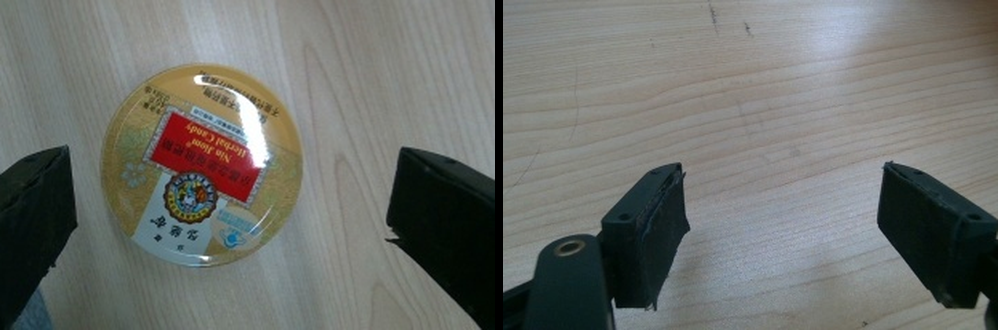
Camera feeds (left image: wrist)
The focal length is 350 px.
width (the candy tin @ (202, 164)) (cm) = 6.8
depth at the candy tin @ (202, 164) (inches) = 4.5
